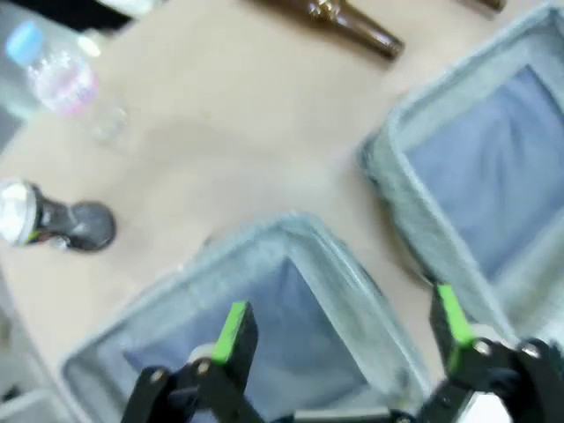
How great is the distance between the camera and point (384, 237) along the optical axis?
29.0 centimetres

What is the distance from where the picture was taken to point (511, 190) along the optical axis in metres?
0.276

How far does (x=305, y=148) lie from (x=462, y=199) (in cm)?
16.4

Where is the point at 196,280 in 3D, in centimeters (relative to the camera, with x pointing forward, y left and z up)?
(28.7, 8.0, -6.0)

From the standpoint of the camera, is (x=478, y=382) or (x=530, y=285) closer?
(x=478, y=382)

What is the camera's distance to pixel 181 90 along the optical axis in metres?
0.312

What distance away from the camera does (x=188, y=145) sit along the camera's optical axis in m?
0.309

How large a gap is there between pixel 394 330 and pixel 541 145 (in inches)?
10.80

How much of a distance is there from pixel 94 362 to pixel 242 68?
0.348 m

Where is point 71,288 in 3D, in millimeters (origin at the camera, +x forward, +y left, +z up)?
(311, 247, -85)

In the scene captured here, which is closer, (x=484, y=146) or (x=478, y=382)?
(x=478, y=382)

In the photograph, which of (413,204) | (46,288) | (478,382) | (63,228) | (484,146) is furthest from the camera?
(46,288)

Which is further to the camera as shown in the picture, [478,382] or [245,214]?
[245,214]

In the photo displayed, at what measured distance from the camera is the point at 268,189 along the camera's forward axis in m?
0.300

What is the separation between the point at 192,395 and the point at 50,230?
217 millimetres

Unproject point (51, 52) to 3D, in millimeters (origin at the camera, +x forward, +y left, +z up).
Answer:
(193, 195, 139)

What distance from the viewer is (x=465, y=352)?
8.8 cm

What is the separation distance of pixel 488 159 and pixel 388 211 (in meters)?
0.127

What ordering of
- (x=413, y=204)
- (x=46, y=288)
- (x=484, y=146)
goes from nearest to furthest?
1. (x=413, y=204)
2. (x=484, y=146)
3. (x=46, y=288)

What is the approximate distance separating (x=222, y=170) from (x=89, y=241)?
0.154m

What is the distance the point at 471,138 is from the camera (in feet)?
0.923

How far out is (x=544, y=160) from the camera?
27.1cm

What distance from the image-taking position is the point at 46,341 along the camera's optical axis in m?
0.310
